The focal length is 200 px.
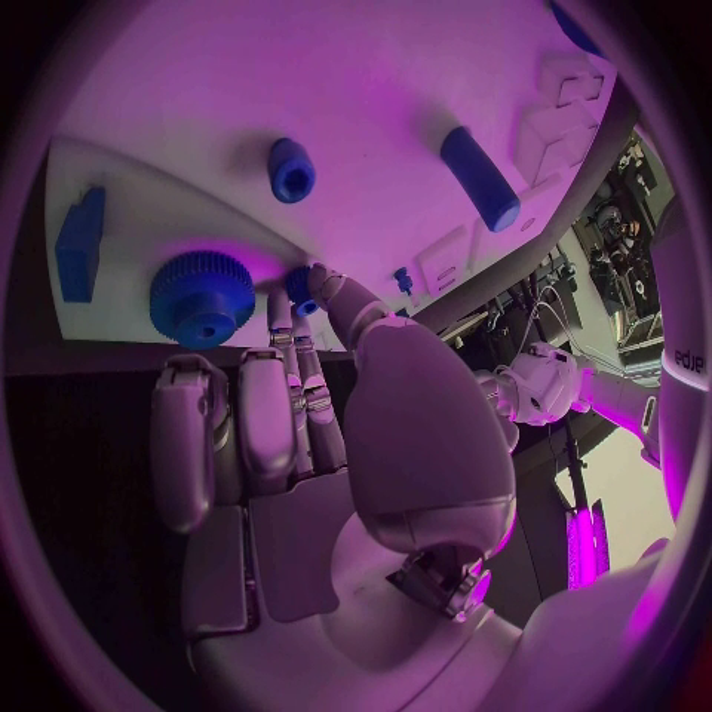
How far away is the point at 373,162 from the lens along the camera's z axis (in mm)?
65

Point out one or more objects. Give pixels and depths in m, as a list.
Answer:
- gear [202,297]: 0.081 m
- small blue peg [402,279]: 0.176 m

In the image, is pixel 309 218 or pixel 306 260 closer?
pixel 309 218

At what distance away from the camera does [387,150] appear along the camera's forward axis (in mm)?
62

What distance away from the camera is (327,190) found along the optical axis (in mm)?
71

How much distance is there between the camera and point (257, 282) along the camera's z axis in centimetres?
11.2

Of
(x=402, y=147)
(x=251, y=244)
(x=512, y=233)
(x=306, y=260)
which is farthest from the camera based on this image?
(x=512, y=233)

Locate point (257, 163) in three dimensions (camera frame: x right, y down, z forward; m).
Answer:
(-0.029, -0.049, 0.048)

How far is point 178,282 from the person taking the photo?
69 millimetres

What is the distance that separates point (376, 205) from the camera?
0.09 meters

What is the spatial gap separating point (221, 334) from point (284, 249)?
53mm

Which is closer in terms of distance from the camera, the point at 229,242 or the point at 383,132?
the point at 383,132

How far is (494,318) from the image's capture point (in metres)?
1.21

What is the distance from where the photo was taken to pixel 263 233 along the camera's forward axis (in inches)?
3.32

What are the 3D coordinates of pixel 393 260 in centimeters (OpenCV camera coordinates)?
(3.6, -6.4, 15.7)

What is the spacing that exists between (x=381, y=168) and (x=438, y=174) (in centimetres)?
3.5

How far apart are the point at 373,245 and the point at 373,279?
0.05 m

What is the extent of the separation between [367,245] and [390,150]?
0.201ft
